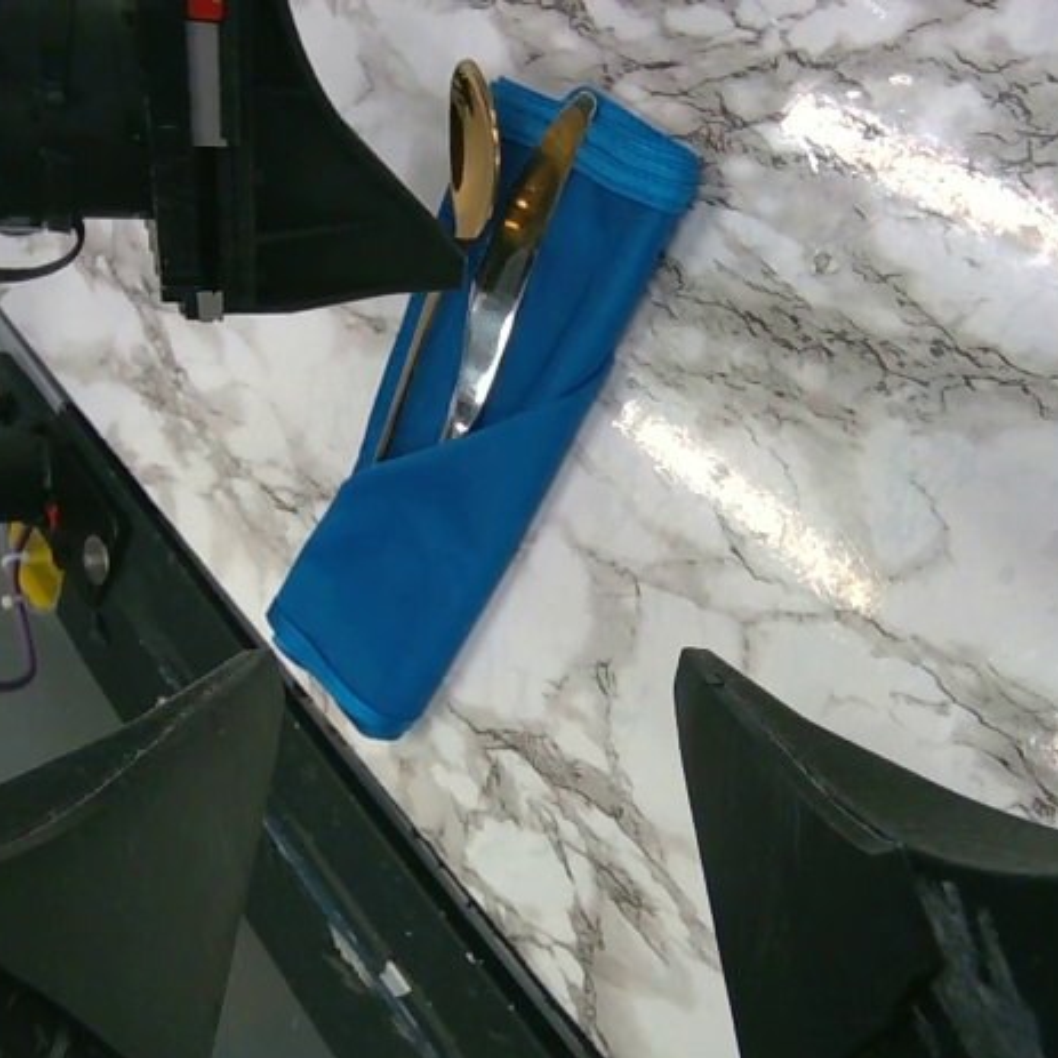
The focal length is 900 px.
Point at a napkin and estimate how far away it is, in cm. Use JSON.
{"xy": [401, 565], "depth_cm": 34.8}
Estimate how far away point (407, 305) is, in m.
0.343
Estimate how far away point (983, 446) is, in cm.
23.3
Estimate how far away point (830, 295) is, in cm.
25.4
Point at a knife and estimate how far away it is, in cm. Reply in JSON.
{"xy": [533, 199], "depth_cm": 30.1}
